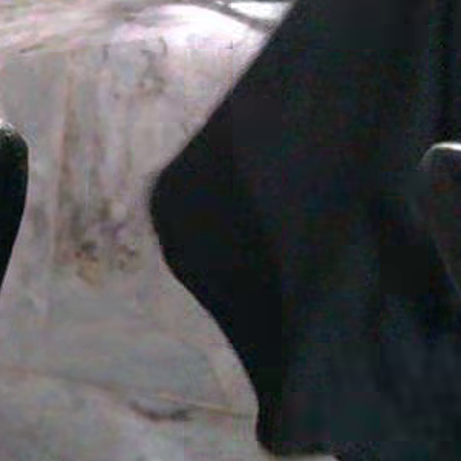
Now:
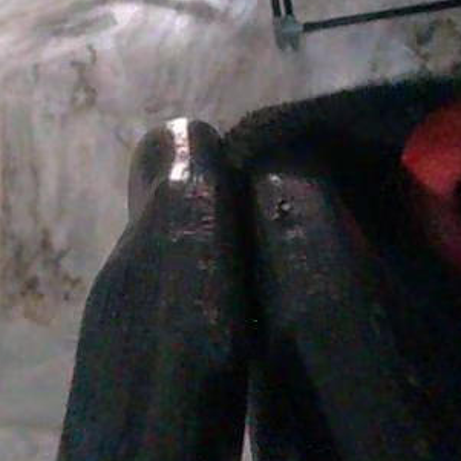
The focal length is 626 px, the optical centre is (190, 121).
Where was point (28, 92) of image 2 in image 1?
[96, 68]
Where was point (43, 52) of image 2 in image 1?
[114, 35]
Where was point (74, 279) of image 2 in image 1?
[131, 250]
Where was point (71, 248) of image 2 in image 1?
[129, 222]
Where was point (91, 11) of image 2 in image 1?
[164, 7]
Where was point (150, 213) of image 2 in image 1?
on the gripper
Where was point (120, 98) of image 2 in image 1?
[188, 93]
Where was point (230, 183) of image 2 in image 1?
on the gripper
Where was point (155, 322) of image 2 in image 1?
on the gripper
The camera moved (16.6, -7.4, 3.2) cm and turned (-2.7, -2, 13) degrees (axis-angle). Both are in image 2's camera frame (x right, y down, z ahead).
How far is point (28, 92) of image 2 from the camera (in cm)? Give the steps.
Match in image 1: (96, 68)
Lens distortion: small
Corrected for the turn = (96, 68) rotated by (2.7, 2, -13) degrees = (105, 59)
Disparity in x = 105 - 28 = 77 px
Pixels from centre = 105 - 190 = -85 px
Depth = (focal length * move right - pixels from centre * move ahead) / disparity = (626 * 16.6 - (-85) * 3.2) / 77 = (10391.6 - (-272)) / 77 = 10663.6 / 77 = 138.5 cm
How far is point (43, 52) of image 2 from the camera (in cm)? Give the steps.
Match in image 1: (114, 35)
Lens distortion: small
Corrected for the turn = (114, 35) rotated by (2.7, 2, -13) degrees = (115, 22)
Disparity in x = 115 - 43 = 72 px
Pixels from centre = 115 - 190 = -75 px
Depth = (focal length * move right - pixels from centre * move ahead) / disparity = (626 * 16.6 - (-75) * 3.2) / 72 = (10391.6 - (-240)) / 72 = 10631.6 / 72 = 147.7 cm
